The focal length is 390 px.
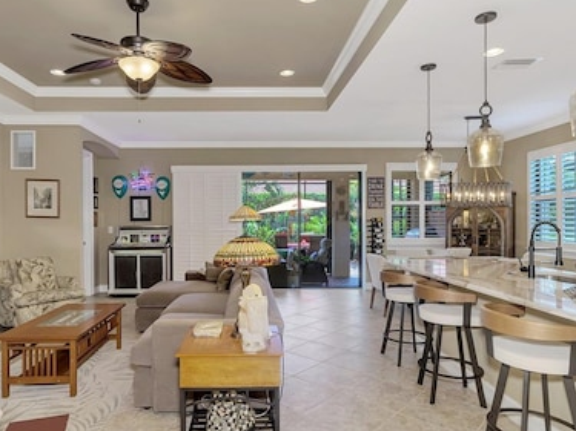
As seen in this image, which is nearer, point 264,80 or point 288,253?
point 264,80

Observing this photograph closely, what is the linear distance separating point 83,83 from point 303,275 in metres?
5.36

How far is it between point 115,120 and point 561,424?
5552mm

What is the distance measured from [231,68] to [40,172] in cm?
303

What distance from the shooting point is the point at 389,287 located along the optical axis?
418cm

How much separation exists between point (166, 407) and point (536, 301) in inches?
94.9

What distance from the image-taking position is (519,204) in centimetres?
717

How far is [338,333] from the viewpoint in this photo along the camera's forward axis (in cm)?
472

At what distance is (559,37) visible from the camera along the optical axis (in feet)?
11.0

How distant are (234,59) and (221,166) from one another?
330 cm

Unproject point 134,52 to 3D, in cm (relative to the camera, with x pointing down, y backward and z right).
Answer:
(-113, -262, -108)

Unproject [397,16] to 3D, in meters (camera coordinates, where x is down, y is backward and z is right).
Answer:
(-1.36, -2.79, 0.72)

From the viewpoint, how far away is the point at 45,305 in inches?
170

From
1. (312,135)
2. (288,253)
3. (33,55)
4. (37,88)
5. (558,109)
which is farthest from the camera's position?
(288,253)

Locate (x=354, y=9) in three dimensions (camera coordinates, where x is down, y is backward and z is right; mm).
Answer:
(-1623, -3184, 494)

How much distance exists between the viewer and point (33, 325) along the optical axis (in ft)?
10.5

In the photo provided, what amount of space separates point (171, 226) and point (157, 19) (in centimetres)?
452

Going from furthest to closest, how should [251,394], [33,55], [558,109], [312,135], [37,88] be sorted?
[312,135] → [558,109] → [37,88] → [33,55] → [251,394]

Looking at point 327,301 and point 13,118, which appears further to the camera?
point 327,301

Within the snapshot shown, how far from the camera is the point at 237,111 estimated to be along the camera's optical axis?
16.9ft

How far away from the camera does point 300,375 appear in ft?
11.5

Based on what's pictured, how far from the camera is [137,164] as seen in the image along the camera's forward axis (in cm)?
709

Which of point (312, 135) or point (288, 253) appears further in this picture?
point (288, 253)
